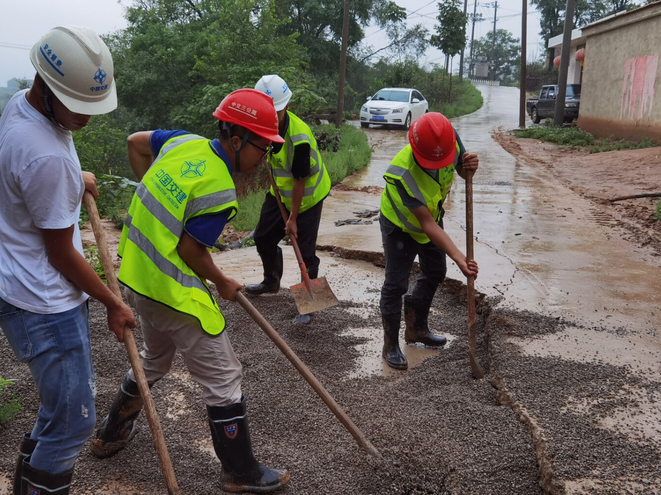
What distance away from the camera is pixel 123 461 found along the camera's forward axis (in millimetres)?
2755

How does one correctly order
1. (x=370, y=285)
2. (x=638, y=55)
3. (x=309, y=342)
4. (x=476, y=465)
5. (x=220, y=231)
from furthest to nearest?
1. (x=638, y=55)
2. (x=370, y=285)
3. (x=309, y=342)
4. (x=476, y=465)
5. (x=220, y=231)

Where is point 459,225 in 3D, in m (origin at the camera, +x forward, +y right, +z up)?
(7.31, 1.52, 0.26)

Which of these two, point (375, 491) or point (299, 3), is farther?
point (299, 3)

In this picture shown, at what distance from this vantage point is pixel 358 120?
2654cm

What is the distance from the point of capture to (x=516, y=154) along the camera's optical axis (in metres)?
15.5

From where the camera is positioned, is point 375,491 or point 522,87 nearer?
point 375,491

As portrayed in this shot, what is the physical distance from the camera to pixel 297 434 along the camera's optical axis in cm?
300

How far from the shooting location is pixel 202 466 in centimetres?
270

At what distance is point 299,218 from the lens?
15.2 feet

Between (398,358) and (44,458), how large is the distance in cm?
229

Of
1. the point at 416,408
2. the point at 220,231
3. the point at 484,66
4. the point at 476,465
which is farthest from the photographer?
the point at 484,66

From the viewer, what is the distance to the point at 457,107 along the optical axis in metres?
31.3

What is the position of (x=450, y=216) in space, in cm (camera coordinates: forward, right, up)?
(787, 154, 39)

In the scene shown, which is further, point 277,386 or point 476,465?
point 277,386

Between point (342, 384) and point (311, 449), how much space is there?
75 cm

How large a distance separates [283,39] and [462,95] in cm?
2106

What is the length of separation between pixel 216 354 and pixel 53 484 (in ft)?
2.22

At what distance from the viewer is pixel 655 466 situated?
98.1 inches

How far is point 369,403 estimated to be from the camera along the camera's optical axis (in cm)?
328

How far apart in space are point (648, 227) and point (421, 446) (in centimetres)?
570

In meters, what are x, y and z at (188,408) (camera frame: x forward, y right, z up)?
(3.24, -0.74, -0.85)

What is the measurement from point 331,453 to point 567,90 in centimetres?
2230
